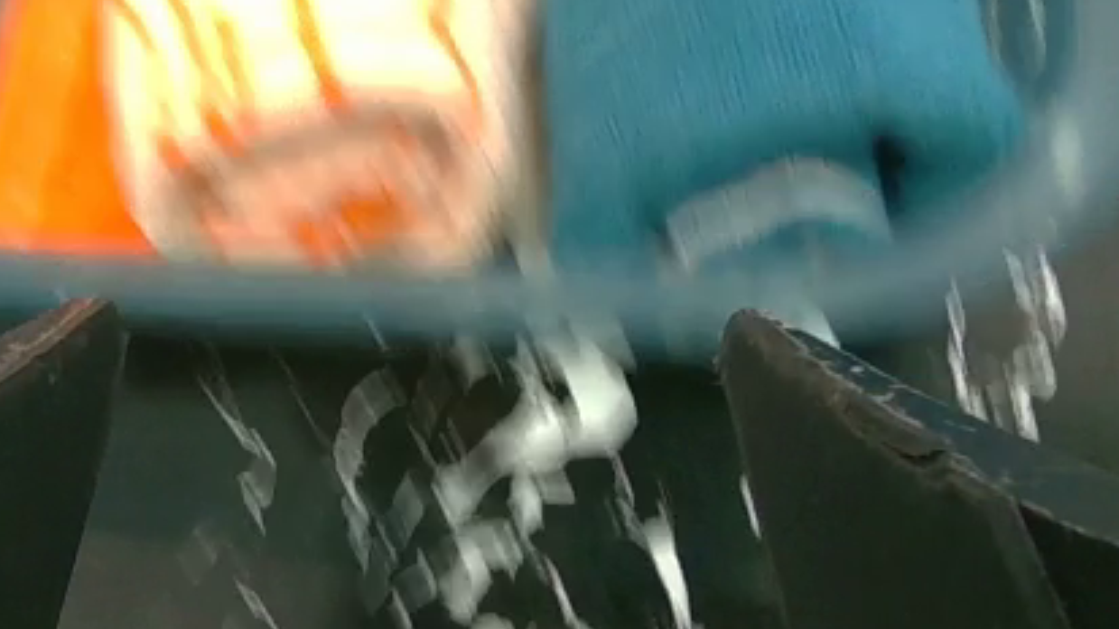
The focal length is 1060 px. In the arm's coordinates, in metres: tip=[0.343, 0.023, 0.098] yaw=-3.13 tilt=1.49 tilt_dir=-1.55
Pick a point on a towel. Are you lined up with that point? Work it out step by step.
Towel: at (773, 85)
Spot straight below the gripper: (489, 540)
Offset right in the picture ≈ 0.057 m
Offset up in the picture ≈ 0.044 m
Picture right, in the arm's axes = (cos(yaw), sin(yaw)) = (cos(-3.13), sin(-3.13)) = (-1.000, -0.012)
Picture up, in the arm's axes = (-sin(yaw), cos(yaw)) = (0.012, -1.000)
Move = offset right · picture right + offset up · picture up = 0.057 · (-1.000, -0.012) + 0.044 · (0.012, -1.000) = (-0.056, -0.045) m
Goal = tip + move = (0.343, 0.023) + (-0.056, -0.045) = (0.287, -0.022) m
Distance to move = √((-0.056)² + (-0.045)²) = 0.072 m
Lined up (within 0.02 m)? 0.072 ≥ 0.02, so no
